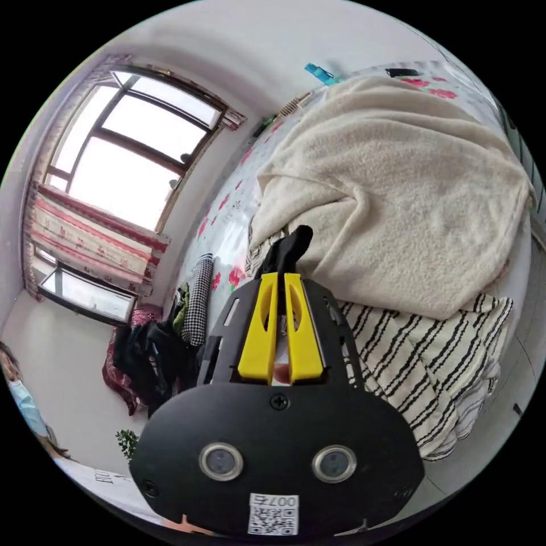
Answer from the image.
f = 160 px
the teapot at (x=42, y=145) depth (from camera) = no teapot visible
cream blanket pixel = (x=398, y=187)
